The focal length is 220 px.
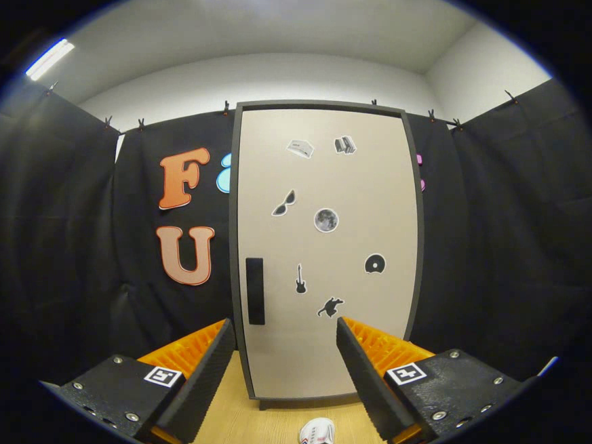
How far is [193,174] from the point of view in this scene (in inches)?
35.88

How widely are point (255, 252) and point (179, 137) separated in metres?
0.93

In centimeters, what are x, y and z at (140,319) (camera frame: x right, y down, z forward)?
(-74.5, 53.3, 77.5)

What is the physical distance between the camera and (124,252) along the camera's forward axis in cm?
81.8

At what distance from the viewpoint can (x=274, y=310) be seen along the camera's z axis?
385 mm

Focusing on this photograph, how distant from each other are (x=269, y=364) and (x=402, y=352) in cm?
40.2

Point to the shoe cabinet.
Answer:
(326, 248)

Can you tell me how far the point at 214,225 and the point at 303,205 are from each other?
60.5 centimetres

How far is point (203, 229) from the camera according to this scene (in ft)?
2.89

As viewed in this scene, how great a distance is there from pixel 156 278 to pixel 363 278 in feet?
2.96

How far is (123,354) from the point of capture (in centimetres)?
64.1

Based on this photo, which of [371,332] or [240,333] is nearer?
[371,332]

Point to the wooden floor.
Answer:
(247, 438)

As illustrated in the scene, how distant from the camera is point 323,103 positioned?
16.52 inches

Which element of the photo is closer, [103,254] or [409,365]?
[409,365]

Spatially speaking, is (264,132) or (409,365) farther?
(264,132)

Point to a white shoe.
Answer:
(317, 440)

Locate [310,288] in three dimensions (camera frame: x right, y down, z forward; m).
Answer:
(0.027, 0.140, 0.392)

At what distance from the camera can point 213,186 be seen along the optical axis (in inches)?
35.86

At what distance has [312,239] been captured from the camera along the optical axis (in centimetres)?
39.9
